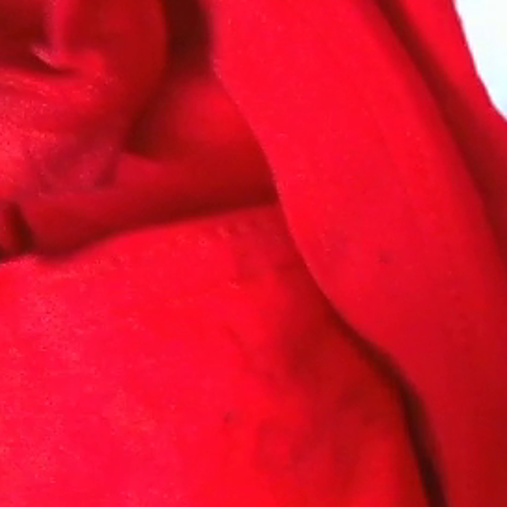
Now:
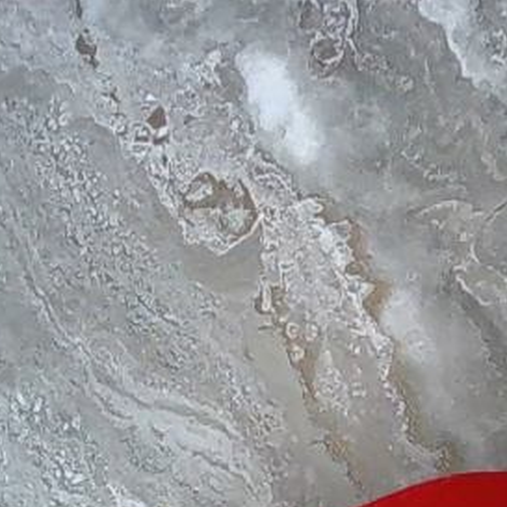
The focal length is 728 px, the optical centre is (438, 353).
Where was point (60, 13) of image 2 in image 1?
out of view
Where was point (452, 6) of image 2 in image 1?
out of view
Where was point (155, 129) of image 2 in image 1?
out of view
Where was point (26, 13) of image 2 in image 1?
out of view
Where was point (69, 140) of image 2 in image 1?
out of view
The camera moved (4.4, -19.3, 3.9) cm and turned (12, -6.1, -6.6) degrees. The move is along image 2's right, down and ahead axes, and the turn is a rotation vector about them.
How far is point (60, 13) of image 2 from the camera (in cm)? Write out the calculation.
Match in image 1: out of view, so can't triangulate
Estimated depth ~ 18.1 cm
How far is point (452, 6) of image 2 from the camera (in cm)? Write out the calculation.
Match in image 1: out of view, so can't triangulate
Estimated depth ~ 13.4 cm
